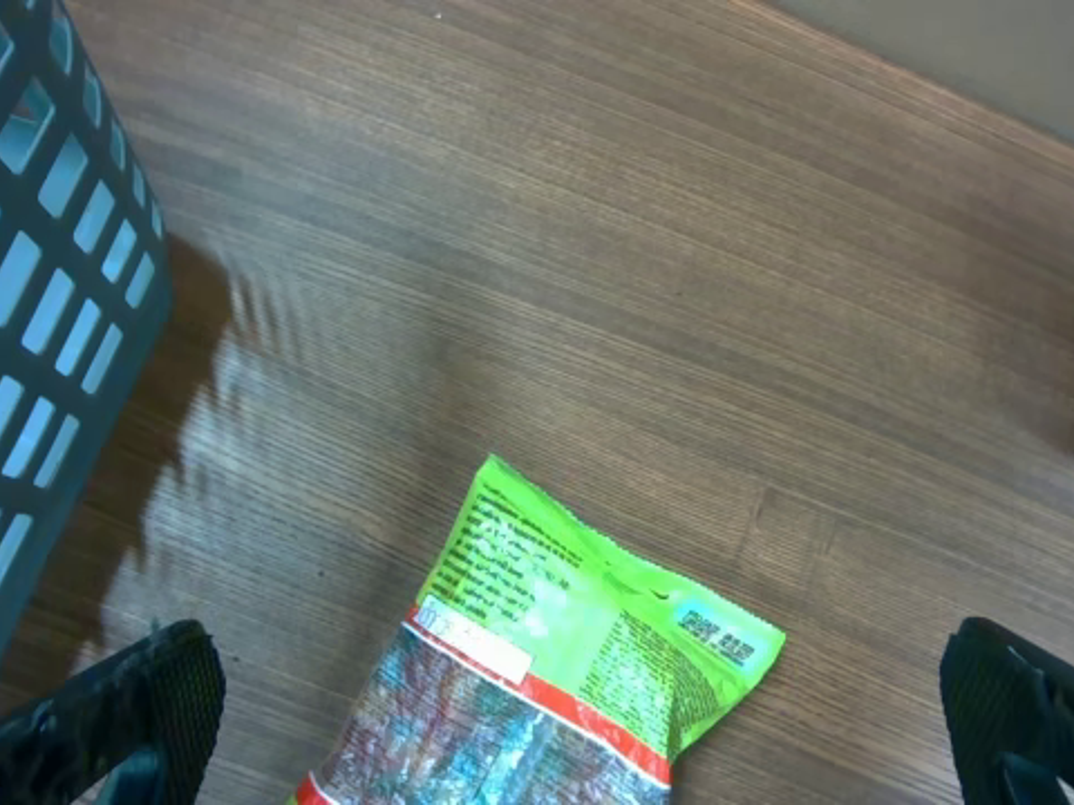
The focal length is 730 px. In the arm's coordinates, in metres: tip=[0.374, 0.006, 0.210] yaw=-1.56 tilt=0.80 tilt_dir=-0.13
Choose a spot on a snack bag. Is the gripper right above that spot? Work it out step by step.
Snack bag: pixel (571, 660)
Spot straight below the gripper: (507, 657)
Error right in the picture: about 0.024 m
Error up in the picture: about -0.001 m
Picture right, in the arm's axes = (cos(yaw), sin(yaw)) = (cos(-1.56), sin(-1.56)) = (0.011, -1.000)
Picture up, in the arm's axes = (-sin(yaw), cos(yaw)) = (1.000, 0.011)
Move = error right * picture right + error up * picture up = 0.024 * (0.011, -1.000) + (-0.001) * (1.000, 0.011) = (-0.001, -0.024) m
Goal = tip + move = (0.374, 0.006) + (-0.001, -0.024) = (0.373, -0.018) m
Length of the move = sqrt((-0.001)^2 + (-0.024)^2) = 0.024 m
Lined up (within 0.02 m)? 0.024 >= 0.02, so no
